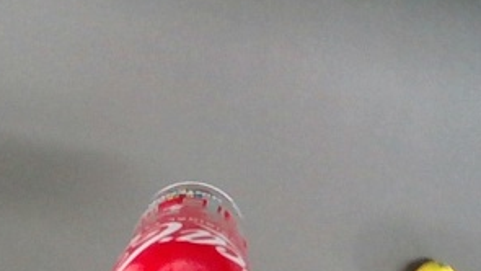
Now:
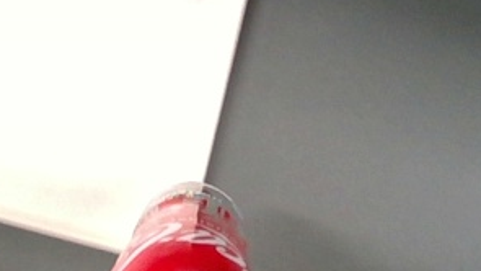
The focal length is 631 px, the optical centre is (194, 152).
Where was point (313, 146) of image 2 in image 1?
out of view
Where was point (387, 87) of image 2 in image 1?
out of view
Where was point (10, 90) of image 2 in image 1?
out of view
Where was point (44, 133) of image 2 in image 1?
out of view
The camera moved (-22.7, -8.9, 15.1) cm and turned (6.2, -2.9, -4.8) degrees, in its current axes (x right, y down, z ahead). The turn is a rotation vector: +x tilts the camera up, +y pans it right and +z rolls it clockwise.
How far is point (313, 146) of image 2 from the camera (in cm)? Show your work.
Same point in image 1: out of view, so can't triangulate
Estimated depth ≈ 41.3 cm
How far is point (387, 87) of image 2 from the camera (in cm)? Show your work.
Same point in image 1: out of view, so can't triangulate
Estimated depth ≈ 40.4 cm
